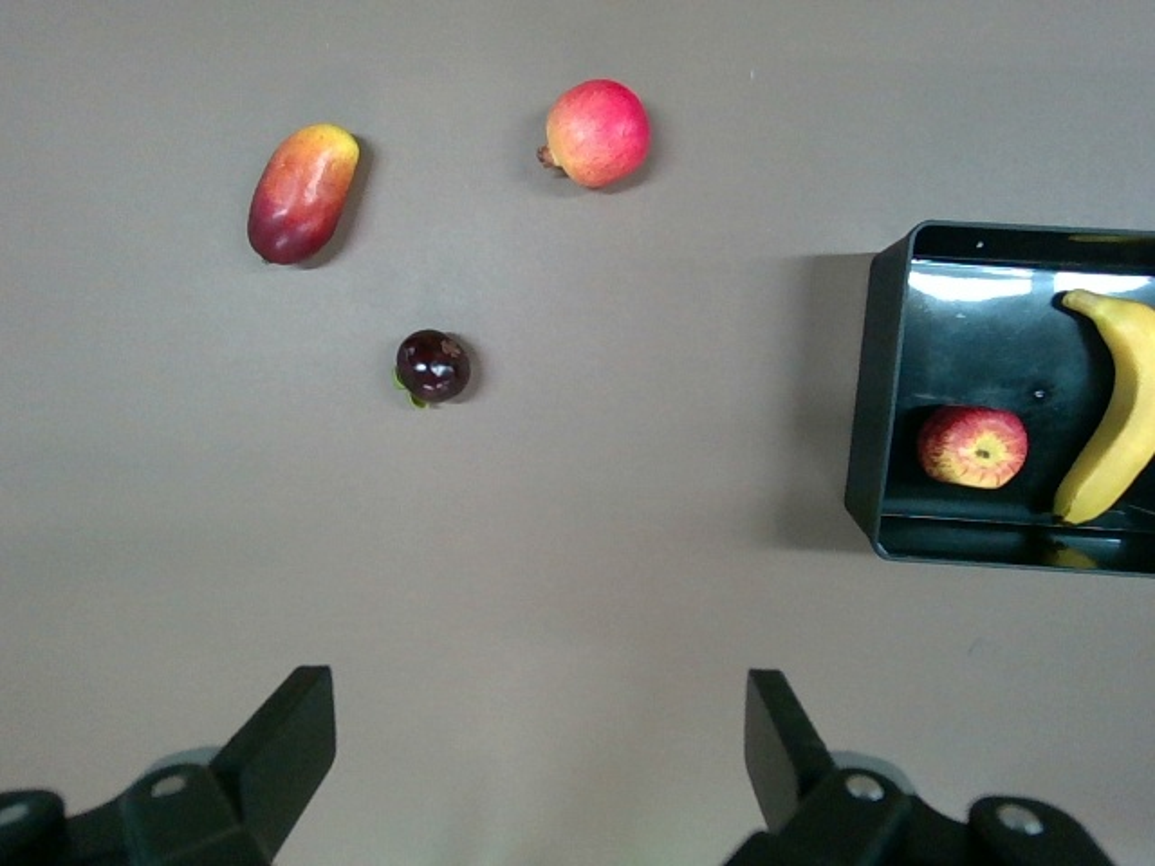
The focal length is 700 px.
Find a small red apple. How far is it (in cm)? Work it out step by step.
Pixel: (971, 446)
Opposite edges: (967, 486), (977, 407)
Size in the image = sqrt((977 - 967)^2 + (486 - 407)^2) = 80 px
True size ≈ 6.1 cm
Depth = focal length * true size / size in the image = 700 * 6.1 / 80 = 53.4 cm
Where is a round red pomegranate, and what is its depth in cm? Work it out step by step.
Pixel: (596, 125)
Opposite edges: (551, 109), (644, 156)
Size in the image = sqrt((644 - 551)^2 + (156 - 109)^2) = 104 px
True size ≈ 7.7 cm
Depth = focal length * true size / size in the image = 700 * 7.7 / 104 = 51.8 cm
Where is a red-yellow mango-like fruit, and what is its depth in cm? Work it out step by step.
Pixel: (302, 188)
Opposite edges: (278, 262), (324, 124)
Size in the image = sqrt((324 - 278)^2 + (262 - 124)^2) = 145 px
True size ≈ 11.5 cm
Depth = focal length * true size / size in the image = 700 * 11.5 / 145 = 55.5 cm
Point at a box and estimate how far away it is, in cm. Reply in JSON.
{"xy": [968, 325], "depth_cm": 57.8}
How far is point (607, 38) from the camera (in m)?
0.563
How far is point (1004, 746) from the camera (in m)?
0.630
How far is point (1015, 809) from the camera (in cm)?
9.7
